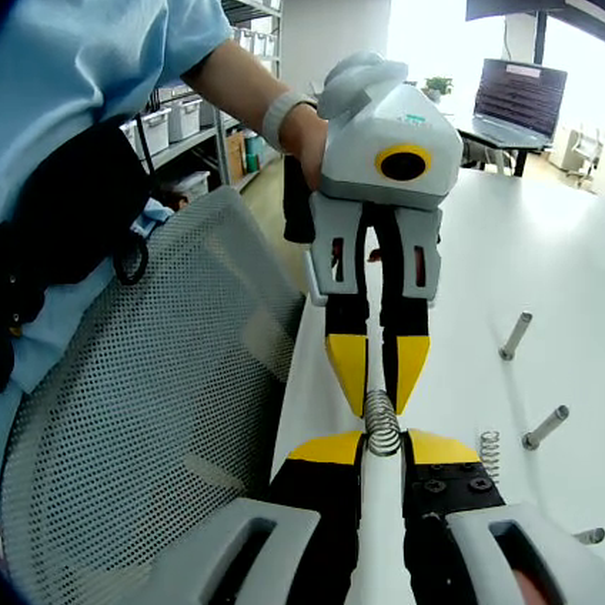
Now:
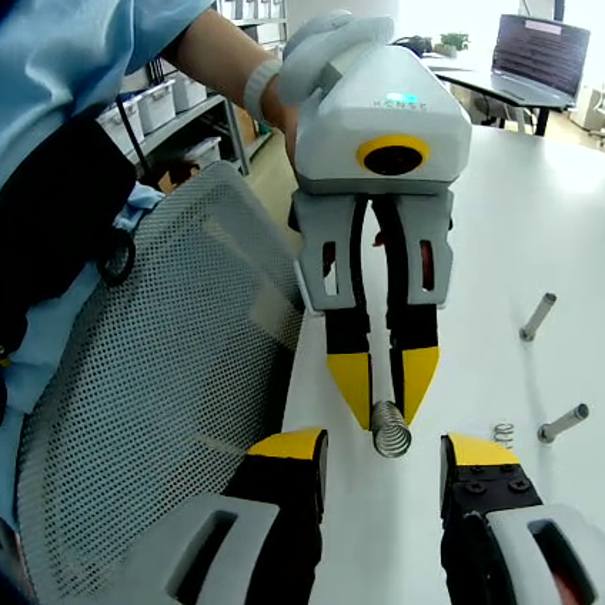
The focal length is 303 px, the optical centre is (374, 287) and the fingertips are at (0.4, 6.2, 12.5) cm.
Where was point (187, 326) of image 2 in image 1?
[188, 336]
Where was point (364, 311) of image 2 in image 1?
[365, 298]
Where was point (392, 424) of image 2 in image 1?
[384, 416]
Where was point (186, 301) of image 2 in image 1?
[190, 312]
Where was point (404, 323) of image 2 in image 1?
[399, 313]
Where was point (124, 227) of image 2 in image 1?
[140, 233]
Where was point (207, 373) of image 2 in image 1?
[202, 385]
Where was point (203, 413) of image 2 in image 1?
[196, 424]
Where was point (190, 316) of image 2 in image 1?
[192, 326]
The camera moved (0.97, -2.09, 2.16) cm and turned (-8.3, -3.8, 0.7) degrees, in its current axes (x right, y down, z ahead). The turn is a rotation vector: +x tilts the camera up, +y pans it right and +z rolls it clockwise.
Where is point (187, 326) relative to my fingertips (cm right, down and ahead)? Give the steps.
In image 1: (188, 336)
Lens distortion: too large to triangulate
Depth: about 20.6 cm
Right of the camera: about -14.8 cm
Down from the camera: about 3.0 cm
Offset = (right, down, depth) - fingertips = (-14.8, 3.0, 20.6) - (0.4, 6.2, 12.5) = (-15.2, -3.2, 8.1) cm
Between the fingers? no
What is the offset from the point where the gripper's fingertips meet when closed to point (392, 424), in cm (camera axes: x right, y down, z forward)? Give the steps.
In image 1: (384, 416)
Lens distortion: small
Without the rotation = (384, 416) rotated by (8.3, 3.8, -0.7) degrees = (404, 367)
Disparity in y = 367 - 424 = -57 px
Pixels from centre = 367 - 287 = 80 px
Depth = (focal length * move down - pixels from centre * move ahead) / disparity = (303 * (-2.09) - 80 * 2.16) / (-57) = (-633.27 - 172.8) / (-57) = -806.07 / (-57) = 14.1 cm
Right of the camera: about 0.9 cm
Down from the camera: about 6.9 cm
Offset = (right, down, depth) - fingertips = (0.9, 6.9, 14.1) - (0.4, 6.2, 12.5) = (0.5, 0.7, 1.6) cm
Between the fingers? no
